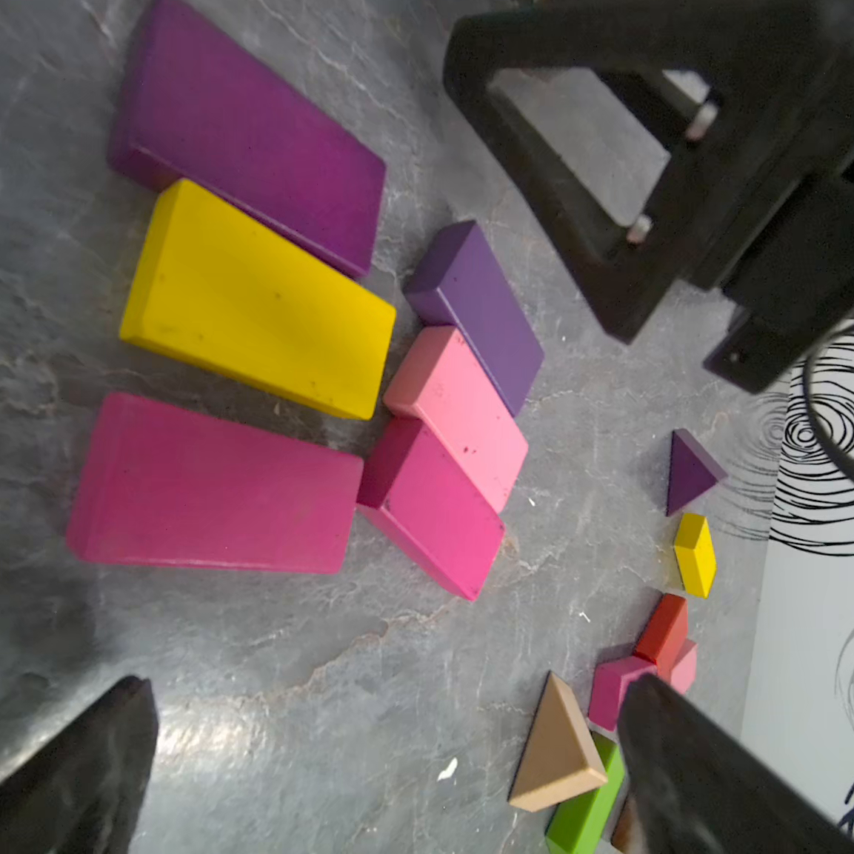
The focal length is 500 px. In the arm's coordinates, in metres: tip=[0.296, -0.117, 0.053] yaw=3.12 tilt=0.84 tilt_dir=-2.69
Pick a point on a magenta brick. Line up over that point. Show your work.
Magenta brick: at (209, 489)
Spot straight below the gripper: (256, 609)
Error right in the picture ≈ -0.018 m
Error up in the picture ≈ 0.035 m
Picture right, in the arm's axes = (cos(yaw), sin(yaw)) = (cos(3.12), sin(3.12)) = (-1.000, 0.022)
Picture up, in the arm's axes = (-sin(yaw), cos(yaw)) = (-0.022, -1.000)
Move = error right · picture right + error up · picture up = -0.018 · (-1.000, 0.022) + 0.035 · (-0.022, -1.000) = (0.017, -0.035) m
Goal = tip + move = (0.296, -0.117) + (0.017, -0.035) = (0.313, -0.152) m
Length of the move = √(0.017² + (-0.035)²) = 0.039 m
Lined up before moving (within 0.02 m)? 0.039 ≥ 0.02, so no
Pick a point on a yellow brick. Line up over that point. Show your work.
Yellow brick: at (255, 303)
Spot straight below the gripper: (256, 609)
Error right in the picture ≈ -0.007 m
Error up in the picture ≈ 0.071 m
Picture right, in the arm's axes = (cos(yaw), sin(yaw)) = (cos(3.12), sin(3.12)) = (-1.000, 0.022)
Picture up, in the arm's axes = (-sin(yaw), cos(yaw)) = (-0.022, -1.000)
Move = error right · picture right + error up · picture up = -0.007 · (-1.000, 0.022) + 0.071 · (-0.022, -1.000) = (0.005, -0.071) m
Goal = tip + move = (0.296, -0.117) + (0.005, -0.071) = (0.301, -0.188) m
Length of the move = √(0.005² + (-0.071)²) = 0.071 m
Lined up before moving (within 0.02 m)? 0.071 ≥ 0.02, so no
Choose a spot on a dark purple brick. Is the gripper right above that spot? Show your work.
Dark purple brick: at (478, 311)
Spot straight below the gripper: (256, 609)
Error right in the picture ≈ 0.073 m
Error up in the picture ≈ 0.073 m
Picture right, in the arm's axes = (cos(yaw), sin(yaw)) = (cos(3.12), sin(3.12)) = (-1.000, 0.022)
Picture up, in the arm's axes = (-sin(yaw), cos(yaw)) = (-0.022, -1.000)
Move = error right · picture right + error up · picture up = 0.073 · (-1.000, 0.022) + 0.073 · (-0.022, -1.000) = (-0.075, -0.071) m
Goal = tip + move = (0.296, -0.117) + (-0.075, -0.071) = (0.221, -0.188) m
Length of the move = √((-0.075)² + (-0.071)²) = 0.103 m
Lined up (within 0.02 m)? 0.103 ≥ 0.02, so no
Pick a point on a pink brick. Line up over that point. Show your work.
Pink brick: at (460, 410)
Spot straight below the gripper: (256, 609)
Error right in the picture ≈ 0.065 m
Error up in the picture ≈ 0.043 m
Picture right, in the arm's axes = (cos(yaw), sin(yaw)) = (cos(3.12), sin(3.12)) = (-1.000, 0.022)
Picture up, in the arm's axes = (-sin(yaw), cos(yaw)) = (-0.022, -1.000)
Move = error right · picture right + error up · picture up = 0.065 · (-1.000, 0.022) + 0.043 · (-0.022, -1.000) = (-0.066, -0.042) m
Goal = tip + move = (0.296, -0.117) + (-0.066, -0.042) = (0.230, -0.159) m
Length of the move = √((-0.066)² + (-0.042)²) = 0.078 m
Lined up before moving (within 0.02 m)? 0.078 ≥ 0.02, so no
